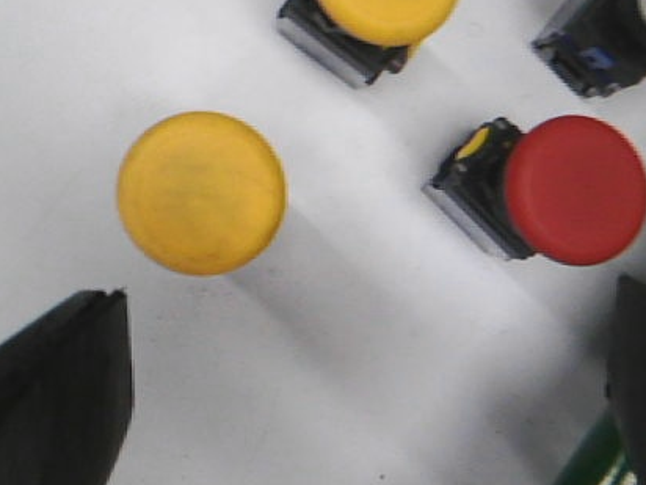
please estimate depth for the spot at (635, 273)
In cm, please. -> 27.4 cm
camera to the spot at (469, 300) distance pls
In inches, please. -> 10.5 in
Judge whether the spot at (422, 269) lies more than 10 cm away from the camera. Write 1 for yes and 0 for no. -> 1
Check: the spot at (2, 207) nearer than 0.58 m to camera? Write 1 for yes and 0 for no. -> 1
